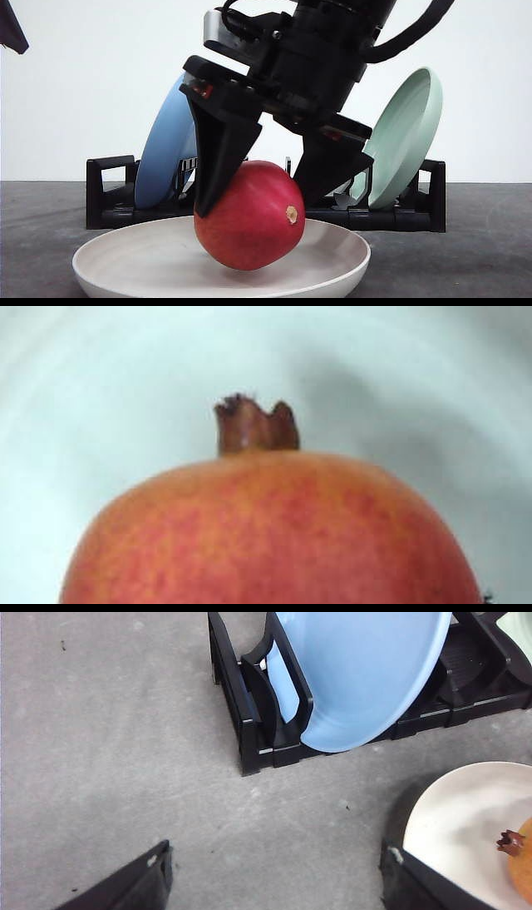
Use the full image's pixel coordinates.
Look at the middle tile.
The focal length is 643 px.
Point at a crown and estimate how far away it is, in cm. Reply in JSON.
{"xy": [255, 424], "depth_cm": 11.4}
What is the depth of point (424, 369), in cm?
15.6
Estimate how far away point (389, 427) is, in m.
0.159
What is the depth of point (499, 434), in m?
0.154
